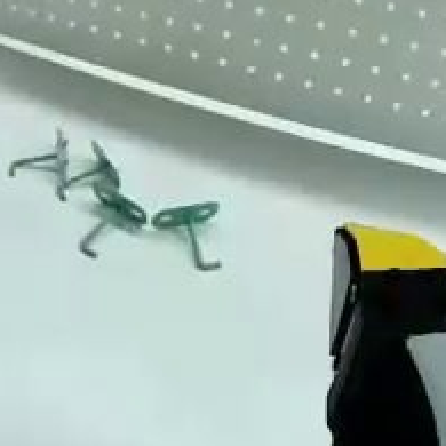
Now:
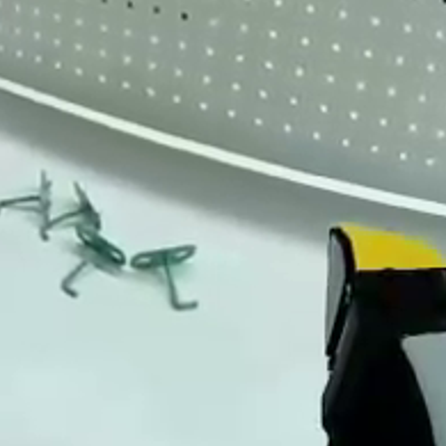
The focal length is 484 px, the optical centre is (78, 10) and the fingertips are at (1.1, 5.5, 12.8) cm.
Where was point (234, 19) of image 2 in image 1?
out of view
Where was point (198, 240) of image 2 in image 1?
[220, 197]
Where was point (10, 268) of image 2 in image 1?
[25, 231]
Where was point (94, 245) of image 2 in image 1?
[114, 204]
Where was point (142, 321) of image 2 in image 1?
[163, 282]
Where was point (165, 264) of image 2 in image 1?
[188, 222]
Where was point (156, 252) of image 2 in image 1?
[178, 210]
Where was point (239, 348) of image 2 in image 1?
[259, 314]
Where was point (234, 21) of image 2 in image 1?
out of view
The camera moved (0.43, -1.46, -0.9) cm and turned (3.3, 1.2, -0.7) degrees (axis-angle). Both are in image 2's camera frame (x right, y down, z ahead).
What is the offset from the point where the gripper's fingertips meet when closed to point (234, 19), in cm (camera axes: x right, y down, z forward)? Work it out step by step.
In image 1: out of view, so can't triangulate
Estimated depth ≈ 36.6 cm
Right of the camera ≈ 12.2 cm
Down from the camera ≈ 0.7 cm
Offset = (right, down, depth) - fingertips = (12.2, 0.7, 36.6) - (1.1, 5.5, 12.8) = (11.1, -4.8, 23.8) cm
If I closed now, would that point be between the fingertips? no
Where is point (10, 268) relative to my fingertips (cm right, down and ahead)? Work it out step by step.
In image 1: (25, 231)
Lens distortion: too large to triangulate
Estimated depth ≈ 28.8 cm
Right of the camera ≈ -4.6 cm
Down from the camera ≈ 17.2 cm
Offset = (right, down, depth) - fingertips = (-4.6, 17.2, 28.8) - (1.1, 5.5, 12.8) = (-5.7, 11.7, 16.0) cm
If I closed now, would that point be between the fingertips? no
